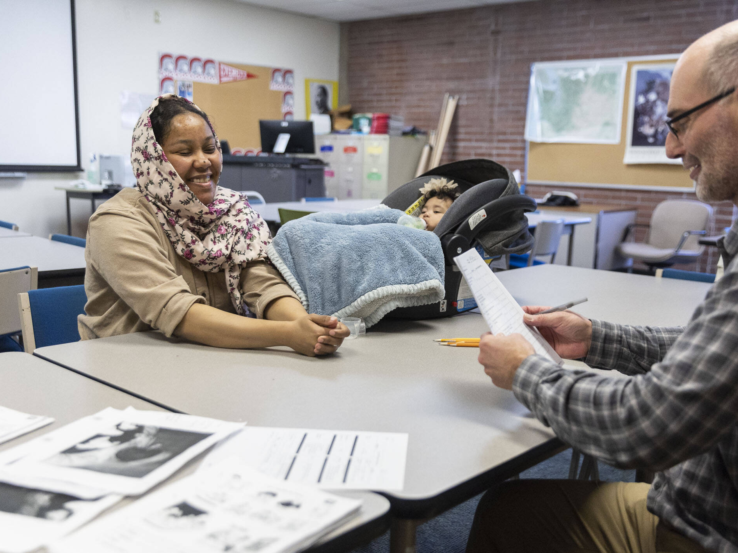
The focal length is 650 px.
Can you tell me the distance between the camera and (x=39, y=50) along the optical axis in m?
6.22

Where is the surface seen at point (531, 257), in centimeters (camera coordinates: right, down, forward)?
(107, -13, 429)

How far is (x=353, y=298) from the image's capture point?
1630 mm

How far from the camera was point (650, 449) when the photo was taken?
891 millimetres

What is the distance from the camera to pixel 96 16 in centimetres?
662

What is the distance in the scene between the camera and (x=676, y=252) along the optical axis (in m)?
6.09

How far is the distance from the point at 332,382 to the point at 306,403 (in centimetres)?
12

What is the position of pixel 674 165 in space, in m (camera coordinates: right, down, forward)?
(3.10, -1.12, 6.63)

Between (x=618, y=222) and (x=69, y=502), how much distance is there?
648cm

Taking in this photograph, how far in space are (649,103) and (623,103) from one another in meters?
0.26

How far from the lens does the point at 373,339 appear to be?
64.2 inches

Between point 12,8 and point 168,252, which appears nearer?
point 168,252

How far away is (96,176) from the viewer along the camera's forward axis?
641 cm

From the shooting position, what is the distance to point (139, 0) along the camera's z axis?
6.95m

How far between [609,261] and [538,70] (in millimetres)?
2441

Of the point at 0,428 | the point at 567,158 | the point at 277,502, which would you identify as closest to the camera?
the point at 277,502

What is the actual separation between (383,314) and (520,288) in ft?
2.94

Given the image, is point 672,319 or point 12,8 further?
point 12,8

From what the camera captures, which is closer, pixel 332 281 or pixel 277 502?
pixel 277 502

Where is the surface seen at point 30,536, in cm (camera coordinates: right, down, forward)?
(-38, 29, 73)

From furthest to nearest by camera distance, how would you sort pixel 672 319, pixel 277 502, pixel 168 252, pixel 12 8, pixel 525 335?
pixel 12 8 > pixel 672 319 > pixel 168 252 > pixel 525 335 > pixel 277 502

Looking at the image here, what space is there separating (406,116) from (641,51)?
2.98 meters

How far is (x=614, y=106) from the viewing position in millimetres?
6982
